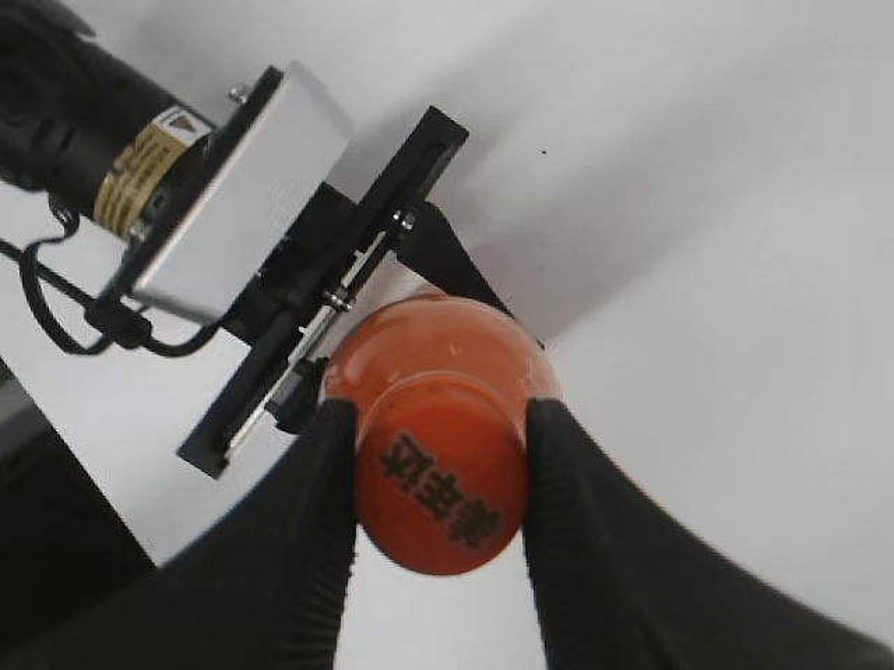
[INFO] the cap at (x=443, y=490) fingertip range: 14 millimetres
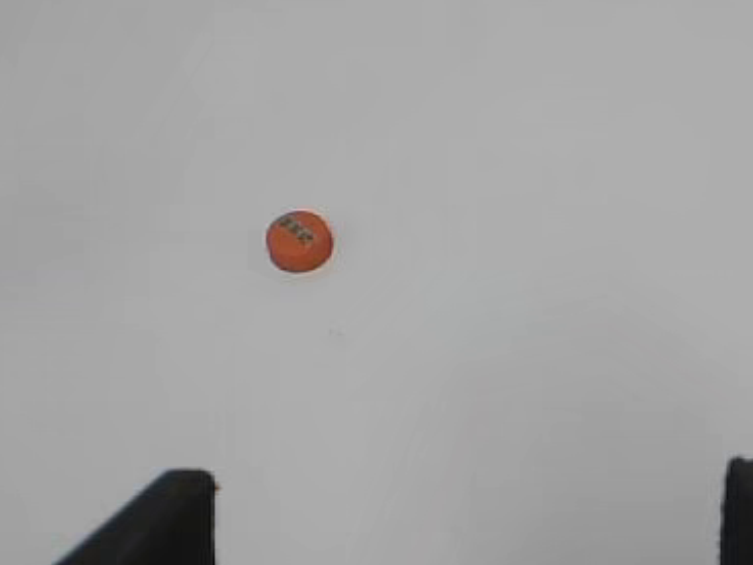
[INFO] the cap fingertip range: 357 millimetres
